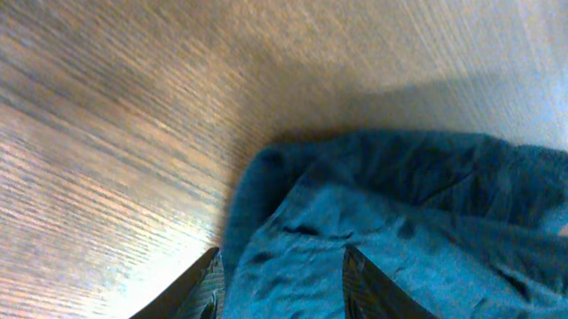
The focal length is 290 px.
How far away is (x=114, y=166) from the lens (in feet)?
0.385

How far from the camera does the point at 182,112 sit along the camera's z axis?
4.99 inches

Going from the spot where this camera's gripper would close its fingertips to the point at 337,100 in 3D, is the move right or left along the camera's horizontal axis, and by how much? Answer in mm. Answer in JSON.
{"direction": "right", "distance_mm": 32}

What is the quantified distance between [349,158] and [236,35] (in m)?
0.097

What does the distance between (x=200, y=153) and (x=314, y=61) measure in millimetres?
78

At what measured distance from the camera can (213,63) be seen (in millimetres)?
129

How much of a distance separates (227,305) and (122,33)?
139 mm

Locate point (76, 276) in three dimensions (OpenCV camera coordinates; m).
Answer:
(-0.086, 0.048, 0.118)

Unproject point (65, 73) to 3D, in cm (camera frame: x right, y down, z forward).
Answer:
(-8.0, -3.1, 10.3)

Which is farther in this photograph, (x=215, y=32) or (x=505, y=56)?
(x=505, y=56)

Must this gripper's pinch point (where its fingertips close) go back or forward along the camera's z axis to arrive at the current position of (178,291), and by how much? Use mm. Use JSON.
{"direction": "back", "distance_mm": 30}

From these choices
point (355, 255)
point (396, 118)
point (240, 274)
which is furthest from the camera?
point (396, 118)

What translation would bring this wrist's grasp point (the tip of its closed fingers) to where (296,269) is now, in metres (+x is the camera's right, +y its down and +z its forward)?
(0.008, 0.033, 0.079)

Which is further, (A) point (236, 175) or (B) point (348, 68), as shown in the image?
(B) point (348, 68)

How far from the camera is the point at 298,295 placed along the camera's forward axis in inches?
7.11

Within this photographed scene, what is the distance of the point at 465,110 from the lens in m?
0.239

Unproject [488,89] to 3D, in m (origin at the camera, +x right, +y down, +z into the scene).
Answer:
(0.180, -0.062, 0.252)

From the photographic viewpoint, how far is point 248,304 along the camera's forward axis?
16.4 cm

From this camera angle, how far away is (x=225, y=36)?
130 mm

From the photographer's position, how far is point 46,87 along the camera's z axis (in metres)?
0.102

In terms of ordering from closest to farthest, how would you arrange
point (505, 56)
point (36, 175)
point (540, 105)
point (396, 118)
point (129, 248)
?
point (36, 175) → point (129, 248) → point (396, 118) → point (505, 56) → point (540, 105)

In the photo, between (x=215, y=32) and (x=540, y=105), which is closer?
(x=215, y=32)

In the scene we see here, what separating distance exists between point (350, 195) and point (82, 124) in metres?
0.143

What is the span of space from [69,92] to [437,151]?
233mm

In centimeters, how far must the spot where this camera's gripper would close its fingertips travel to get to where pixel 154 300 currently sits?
4.4

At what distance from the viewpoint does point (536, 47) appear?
281 millimetres
